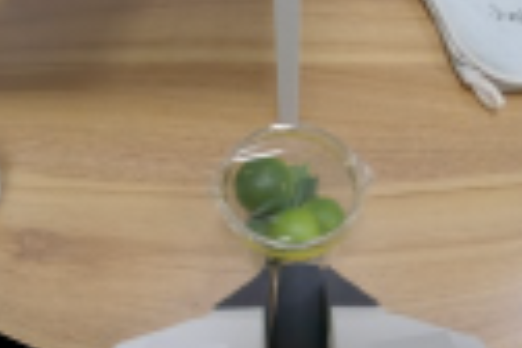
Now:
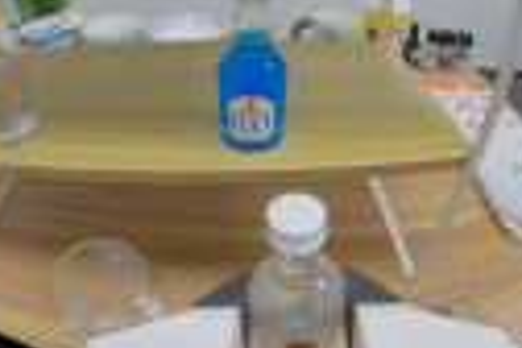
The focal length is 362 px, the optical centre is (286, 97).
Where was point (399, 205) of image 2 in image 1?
[310, 31]
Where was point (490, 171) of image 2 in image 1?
[454, 7]
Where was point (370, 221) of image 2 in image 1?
[261, 46]
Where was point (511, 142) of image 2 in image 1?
out of view
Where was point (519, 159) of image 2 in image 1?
[506, 5]
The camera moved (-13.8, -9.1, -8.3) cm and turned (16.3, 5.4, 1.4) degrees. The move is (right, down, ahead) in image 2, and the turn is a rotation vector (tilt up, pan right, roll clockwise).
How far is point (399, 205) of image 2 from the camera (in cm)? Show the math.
Match in image 1: (310, 31)
Lens distortion: too large to triangulate
Estimated depth ≈ 38.7 cm
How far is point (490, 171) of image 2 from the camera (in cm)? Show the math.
Match in image 1: (454, 7)
Lens distortion: too large to triangulate
Estimated depth ≈ 40.5 cm
